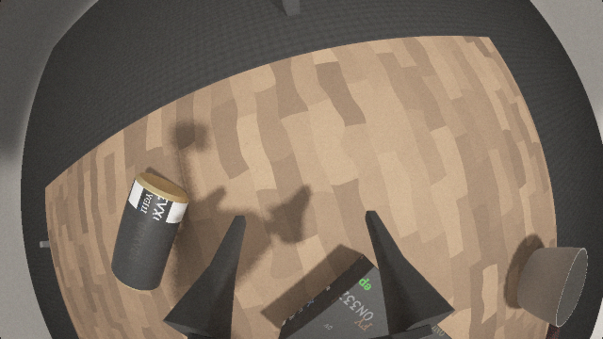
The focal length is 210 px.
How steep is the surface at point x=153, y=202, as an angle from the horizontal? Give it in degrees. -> 33 deg
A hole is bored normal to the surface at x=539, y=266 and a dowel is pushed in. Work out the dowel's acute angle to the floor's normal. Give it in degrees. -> 84 deg
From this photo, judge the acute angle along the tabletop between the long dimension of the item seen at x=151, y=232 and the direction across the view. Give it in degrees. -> 65 deg
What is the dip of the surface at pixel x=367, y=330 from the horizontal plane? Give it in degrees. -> 0 deg
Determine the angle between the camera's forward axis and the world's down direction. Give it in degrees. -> 10 deg
